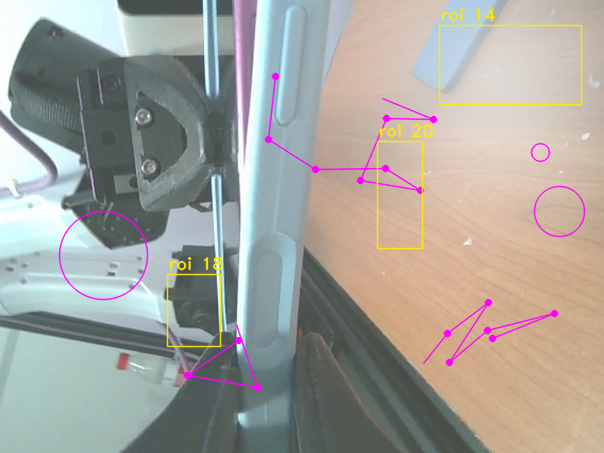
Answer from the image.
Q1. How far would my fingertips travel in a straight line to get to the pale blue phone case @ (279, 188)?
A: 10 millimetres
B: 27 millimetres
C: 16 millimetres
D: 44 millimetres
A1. D

